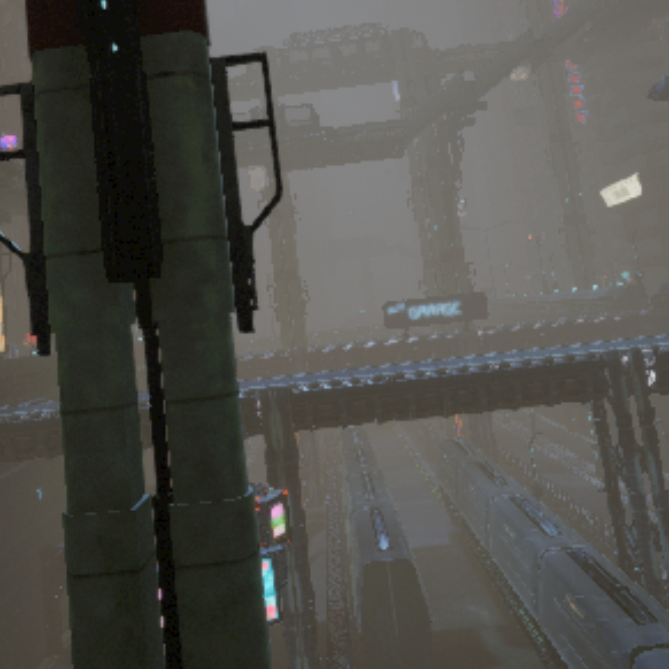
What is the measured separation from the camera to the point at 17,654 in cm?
3424

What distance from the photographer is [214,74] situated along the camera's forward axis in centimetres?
863

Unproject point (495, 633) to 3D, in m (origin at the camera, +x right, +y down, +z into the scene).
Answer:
(7.27, 13.59, 38.32)

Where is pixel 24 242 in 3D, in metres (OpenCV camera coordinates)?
(-27.63, -8.28, 62.40)

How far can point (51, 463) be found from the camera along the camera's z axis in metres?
39.0

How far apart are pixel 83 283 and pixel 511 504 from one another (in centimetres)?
3327

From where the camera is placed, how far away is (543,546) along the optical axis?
118 feet

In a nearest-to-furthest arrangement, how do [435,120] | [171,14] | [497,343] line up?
[171,14] → [497,343] → [435,120]

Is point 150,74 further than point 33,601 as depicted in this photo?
No

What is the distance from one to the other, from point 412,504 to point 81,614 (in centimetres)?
5563

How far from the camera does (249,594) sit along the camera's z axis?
8586 millimetres

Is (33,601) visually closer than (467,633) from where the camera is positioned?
Yes

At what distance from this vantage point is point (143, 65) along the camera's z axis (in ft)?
27.2

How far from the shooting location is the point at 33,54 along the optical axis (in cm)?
833

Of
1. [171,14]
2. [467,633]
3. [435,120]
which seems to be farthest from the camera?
[435,120]

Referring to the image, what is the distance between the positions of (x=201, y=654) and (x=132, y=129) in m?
5.84

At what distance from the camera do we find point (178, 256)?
839 cm

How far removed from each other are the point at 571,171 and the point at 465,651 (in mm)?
57030

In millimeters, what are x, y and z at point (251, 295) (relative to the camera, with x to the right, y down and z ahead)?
(-1026, -515, 8771)

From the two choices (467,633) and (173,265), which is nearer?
(173,265)

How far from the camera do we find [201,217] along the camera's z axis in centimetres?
839

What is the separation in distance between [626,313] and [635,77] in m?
34.4

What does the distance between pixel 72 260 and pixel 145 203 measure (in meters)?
1.13
